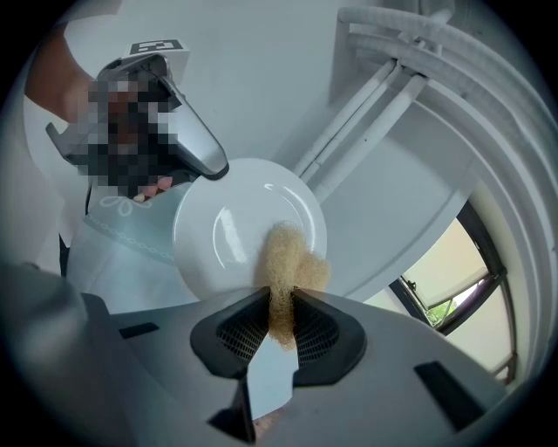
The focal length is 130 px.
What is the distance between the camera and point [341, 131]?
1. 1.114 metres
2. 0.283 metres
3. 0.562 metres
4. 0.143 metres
3. 0.562 metres
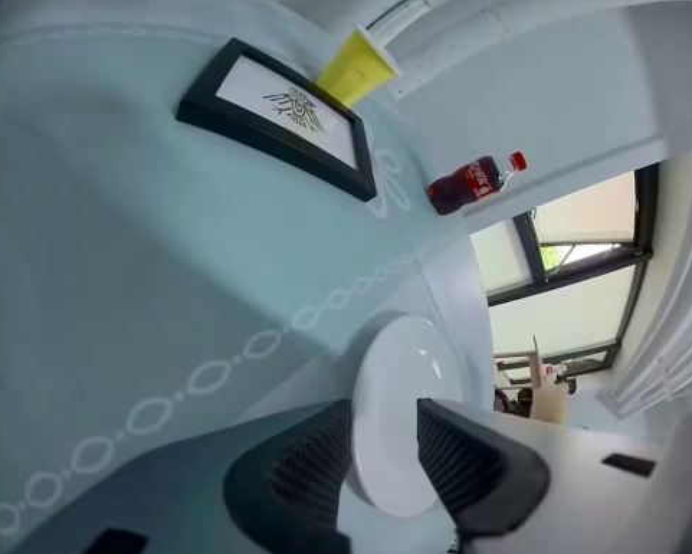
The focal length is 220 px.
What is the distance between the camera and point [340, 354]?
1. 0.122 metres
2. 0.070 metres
1. 0.122 metres
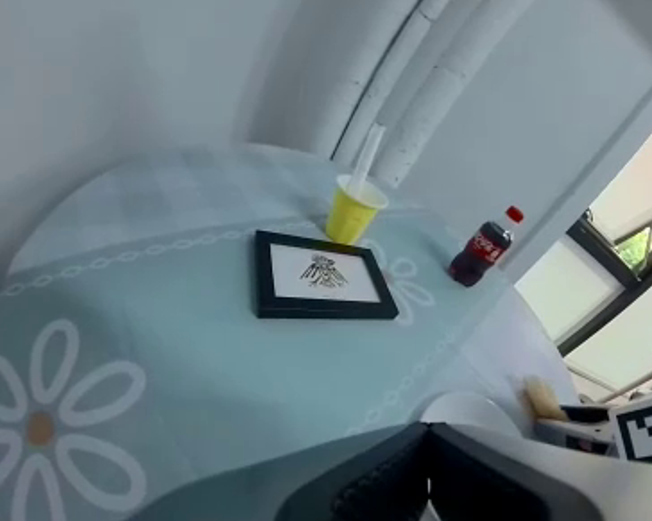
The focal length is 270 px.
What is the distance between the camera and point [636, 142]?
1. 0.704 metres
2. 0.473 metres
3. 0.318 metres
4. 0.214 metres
2. 0.473 metres
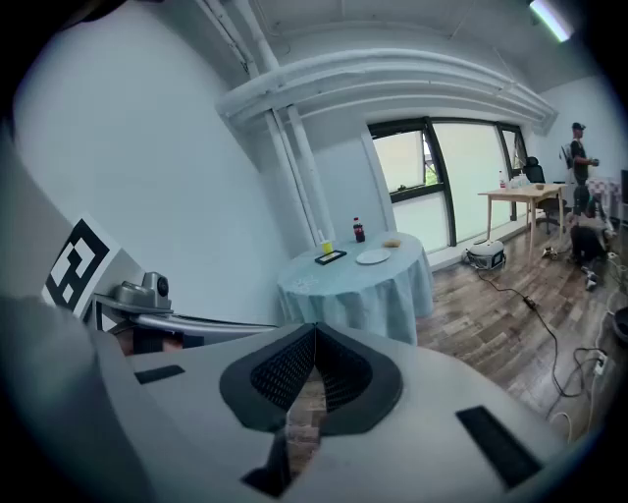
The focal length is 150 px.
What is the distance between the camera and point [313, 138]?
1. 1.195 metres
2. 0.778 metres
1. 1.195 metres
